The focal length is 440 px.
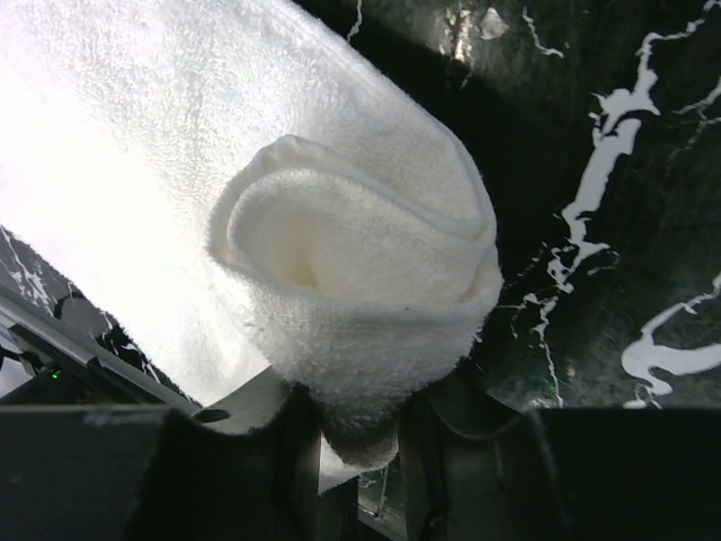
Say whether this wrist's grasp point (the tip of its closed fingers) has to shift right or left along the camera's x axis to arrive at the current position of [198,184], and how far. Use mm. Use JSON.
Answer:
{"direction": "left", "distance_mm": 57}

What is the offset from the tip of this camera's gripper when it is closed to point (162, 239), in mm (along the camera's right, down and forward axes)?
(-83, -34, 35)

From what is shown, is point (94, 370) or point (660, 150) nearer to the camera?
point (660, 150)

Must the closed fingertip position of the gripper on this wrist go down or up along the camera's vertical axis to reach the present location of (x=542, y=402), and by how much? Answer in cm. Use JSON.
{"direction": "down", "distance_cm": 2.5}

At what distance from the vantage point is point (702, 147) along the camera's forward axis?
0.095 metres

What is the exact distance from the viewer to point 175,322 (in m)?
0.215

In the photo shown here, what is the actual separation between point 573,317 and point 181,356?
178mm

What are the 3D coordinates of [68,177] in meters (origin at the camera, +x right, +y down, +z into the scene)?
(-0.134, -0.044, 0.197)

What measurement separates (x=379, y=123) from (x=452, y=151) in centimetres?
2.1

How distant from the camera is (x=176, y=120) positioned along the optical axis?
14.7 cm

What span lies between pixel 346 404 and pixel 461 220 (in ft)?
0.162

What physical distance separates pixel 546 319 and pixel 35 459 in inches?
5.18

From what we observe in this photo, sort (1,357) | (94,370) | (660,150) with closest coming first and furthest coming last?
(660,150)
(94,370)
(1,357)

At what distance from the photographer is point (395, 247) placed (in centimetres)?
10.1

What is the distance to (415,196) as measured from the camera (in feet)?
0.364

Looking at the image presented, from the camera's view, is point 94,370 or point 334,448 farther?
point 94,370

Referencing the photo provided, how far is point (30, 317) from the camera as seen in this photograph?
42.3 cm

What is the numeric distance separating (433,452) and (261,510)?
0.026 meters

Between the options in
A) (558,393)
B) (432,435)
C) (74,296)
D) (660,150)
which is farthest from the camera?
(74,296)

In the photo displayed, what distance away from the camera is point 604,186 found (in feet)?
0.359

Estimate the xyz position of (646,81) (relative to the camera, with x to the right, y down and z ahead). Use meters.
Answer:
(0.061, -0.042, 0.095)

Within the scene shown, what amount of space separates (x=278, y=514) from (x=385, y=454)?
0.160ft

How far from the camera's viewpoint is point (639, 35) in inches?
3.61

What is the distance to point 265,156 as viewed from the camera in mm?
113

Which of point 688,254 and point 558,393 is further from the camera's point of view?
point 558,393

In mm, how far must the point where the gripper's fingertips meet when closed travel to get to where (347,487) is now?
95

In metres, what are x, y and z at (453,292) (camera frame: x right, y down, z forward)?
(0.020, 0.004, 0.100)
